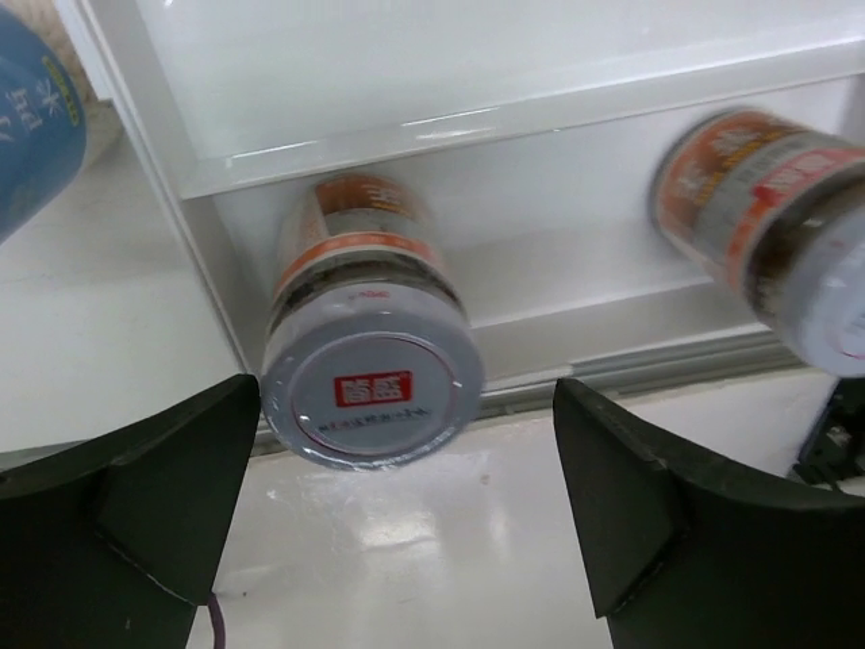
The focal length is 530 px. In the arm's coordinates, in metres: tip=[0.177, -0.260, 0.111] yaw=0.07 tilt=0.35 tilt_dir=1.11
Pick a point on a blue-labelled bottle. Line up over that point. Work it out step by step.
Blue-labelled bottle: at (34, 115)
Where the gripper would land: (403, 389)
Gap right in the picture ≈ -0.086 m
Gap up in the picture ≈ 0.069 m
Picture right, in the arm's axes = (cos(yaw), sin(yaw)) = (cos(0.07), sin(0.07)) = (0.998, 0.070)
Picture up, in the arm's axes = (-sin(yaw), cos(yaw)) = (-0.070, 0.998)
Move = gap right × picture right + gap up × picture up = -0.086 × (0.998, 0.070) + 0.069 × (-0.070, 0.998) = (-0.091, 0.063) m
Target = tip + move = (0.177, -0.260) + (-0.091, 0.063) = (0.086, -0.197) m
Length of the move = √((-0.091)² + 0.063²) = 0.111 m
Lined up before the move (within 0.02 m)? 0.111 ≥ 0.02, so no
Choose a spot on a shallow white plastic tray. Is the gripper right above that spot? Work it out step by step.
Shallow white plastic tray: at (541, 81)
Where the gripper would land: (403, 389)
Gap right in the picture ≈ 0.065 m
Gap up in the picture ≈ 0.066 m
Picture right, in the arm's axes = (cos(yaw), sin(yaw)) = (cos(0.07), sin(0.07)) = (0.998, 0.070)
Picture up, in the arm's axes = (-sin(yaw), cos(yaw)) = (-0.070, 0.998)
Move = gap right × picture right + gap up × picture up = 0.065 × (0.998, 0.070) + 0.066 × (-0.070, 0.998) = (0.060, 0.070) m
Target = tip + move = (0.177, -0.260) + (0.060, 0.070) = (0.237, -0.190) m
Length of the move = √(0.060² + 0.070²) = 0.092 m
Lined up (within 0.02 m)? 0.092 ≥ 0.02, so no
